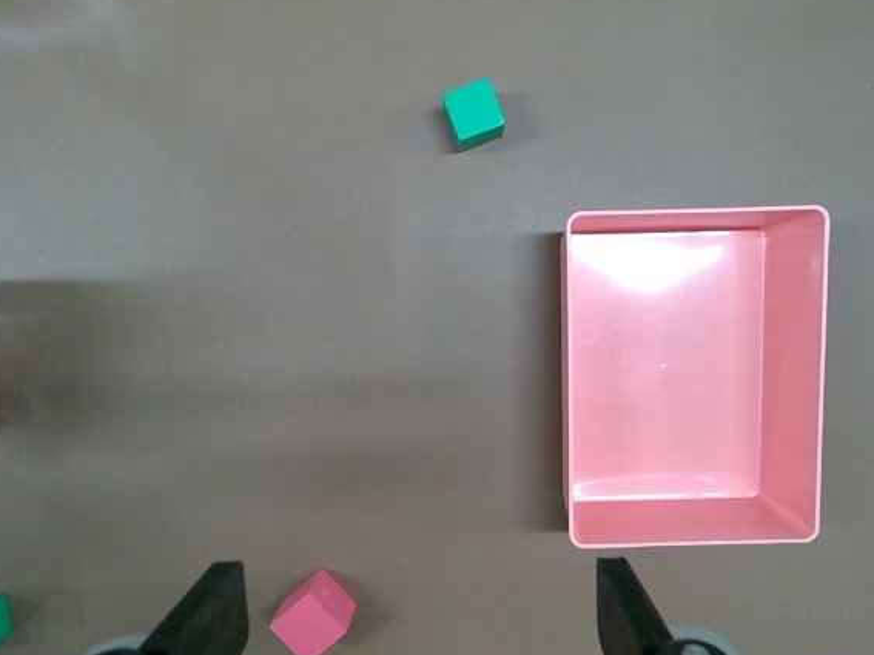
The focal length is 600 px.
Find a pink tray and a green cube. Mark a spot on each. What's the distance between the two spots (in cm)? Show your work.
Pink tray: at (695, 305), depth ≈ 65.0 cm
Green cube: at (473, 110), depth ≈ 58.6 cm
Difference in the image plane ≈ 30.8 cm
Depth difference = 65.0 − 58.6 = 6.4 cm
Straight-line distance = √(difference in the image plane² + depth difference²) = √(30.8² + 6.4²) = 31.5 cm
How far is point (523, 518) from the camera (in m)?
0.68
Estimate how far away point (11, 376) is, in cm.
66.9
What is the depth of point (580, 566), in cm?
68.4
